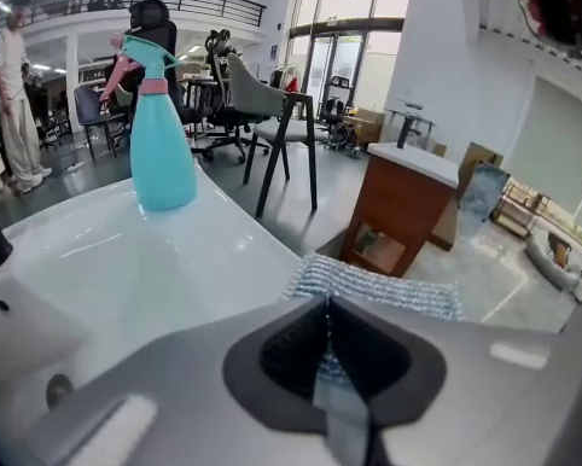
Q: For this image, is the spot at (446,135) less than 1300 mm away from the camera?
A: nope
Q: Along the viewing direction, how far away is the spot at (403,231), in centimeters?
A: 75.5 cm from the camera.
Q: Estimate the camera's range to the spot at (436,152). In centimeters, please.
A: Maybe 228.7 cm.
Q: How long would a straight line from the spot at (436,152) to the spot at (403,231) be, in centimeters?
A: Around 279.8 cm.
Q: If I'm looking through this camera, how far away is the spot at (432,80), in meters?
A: It's roughly 1.818 m from the lens.
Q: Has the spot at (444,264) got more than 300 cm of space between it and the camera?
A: nope
